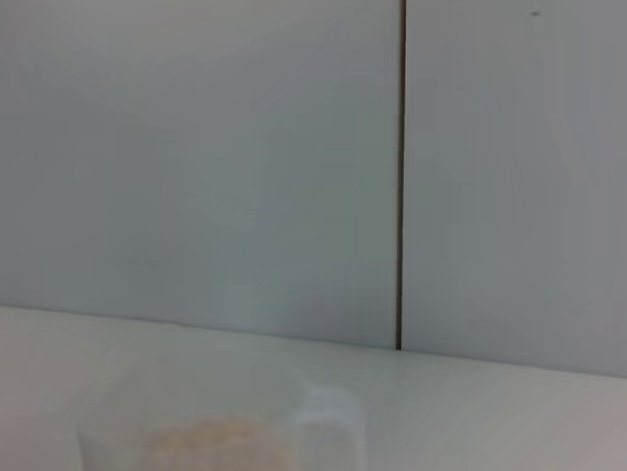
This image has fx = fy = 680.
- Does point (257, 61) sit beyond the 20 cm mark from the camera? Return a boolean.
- true
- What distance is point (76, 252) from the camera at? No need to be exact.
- around 53 cm
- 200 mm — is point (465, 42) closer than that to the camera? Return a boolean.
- false
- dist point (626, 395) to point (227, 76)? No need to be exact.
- around 31 cm
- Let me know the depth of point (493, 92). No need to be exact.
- around 40 cm
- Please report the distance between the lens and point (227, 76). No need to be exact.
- around 45 cm
